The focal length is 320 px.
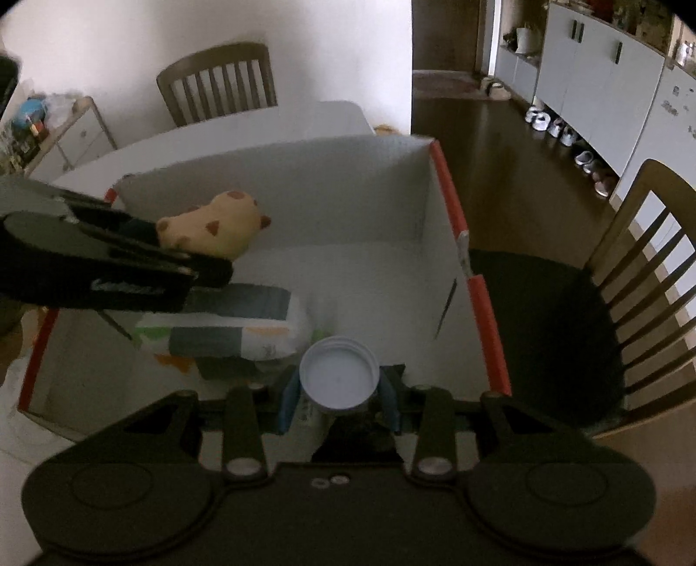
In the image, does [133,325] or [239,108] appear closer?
[133,325]

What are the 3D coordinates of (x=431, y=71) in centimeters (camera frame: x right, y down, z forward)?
(80.5, -200.3, 228.6)

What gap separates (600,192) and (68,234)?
2145mm

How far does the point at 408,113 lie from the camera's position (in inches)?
46.93

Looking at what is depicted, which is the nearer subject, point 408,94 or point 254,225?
point 254,225

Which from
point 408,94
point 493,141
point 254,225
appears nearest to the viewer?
point 254,225

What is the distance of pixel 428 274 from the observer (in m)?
0.261

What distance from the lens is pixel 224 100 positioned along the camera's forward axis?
3.378ft

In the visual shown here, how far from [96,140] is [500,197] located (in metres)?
1.885

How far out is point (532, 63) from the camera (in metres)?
1.588

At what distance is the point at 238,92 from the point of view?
100.3cm

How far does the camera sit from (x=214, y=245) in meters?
0.181

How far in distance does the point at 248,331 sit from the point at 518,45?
2897 mm

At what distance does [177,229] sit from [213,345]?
0.072 metres

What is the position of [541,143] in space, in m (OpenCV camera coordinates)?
(1.346, -1.028, 1.688)

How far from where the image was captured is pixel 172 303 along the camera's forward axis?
0.122m

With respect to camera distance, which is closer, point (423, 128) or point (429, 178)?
point (429, 178)

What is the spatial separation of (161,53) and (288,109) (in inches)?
35.40

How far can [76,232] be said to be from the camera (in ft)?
0.303

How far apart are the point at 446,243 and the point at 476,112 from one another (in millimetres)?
2350

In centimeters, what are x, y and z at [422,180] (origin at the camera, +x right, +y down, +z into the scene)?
(6.3, -9.1, 23.4)

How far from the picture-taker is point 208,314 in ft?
0.609

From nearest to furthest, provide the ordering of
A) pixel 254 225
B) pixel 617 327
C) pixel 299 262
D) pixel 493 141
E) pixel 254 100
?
pixel 254 225 → pixel 299 262 → pixel 617 327 → pixel 254 100 → pixel 493 141
